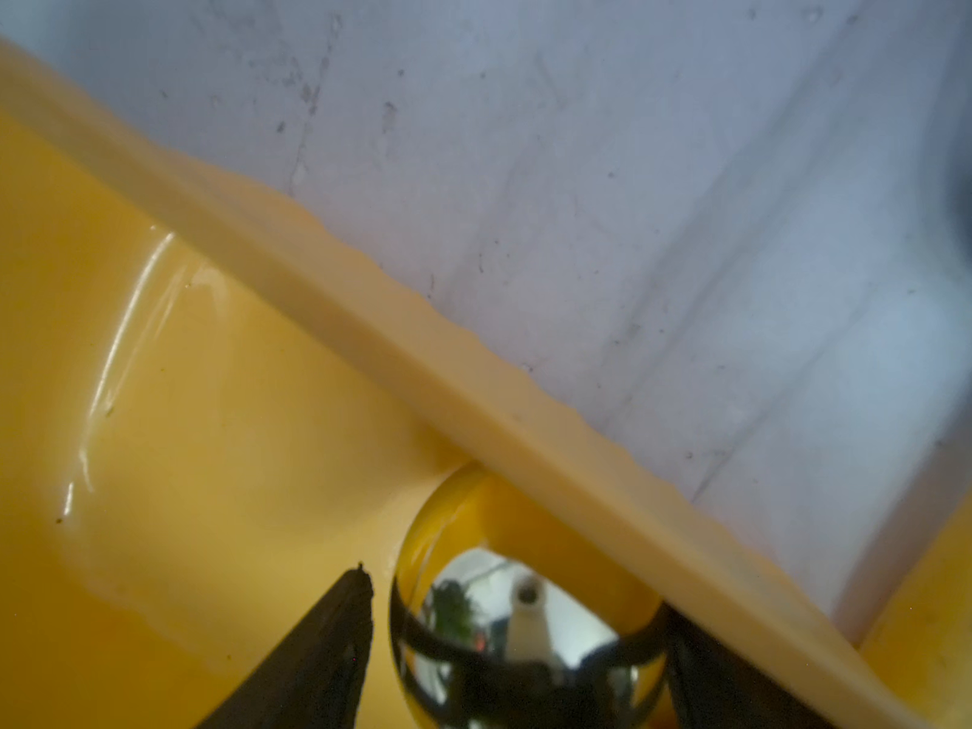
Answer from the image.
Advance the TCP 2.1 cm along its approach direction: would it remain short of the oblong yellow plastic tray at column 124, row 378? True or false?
true

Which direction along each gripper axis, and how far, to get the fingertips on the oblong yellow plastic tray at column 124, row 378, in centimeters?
11.7 cm left, then 2.8 cm up, then 4.4 cm forward

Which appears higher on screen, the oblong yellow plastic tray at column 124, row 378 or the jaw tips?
the oblong yellow plastic tray at column 124, row 378

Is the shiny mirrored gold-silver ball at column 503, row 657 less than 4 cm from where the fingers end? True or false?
true

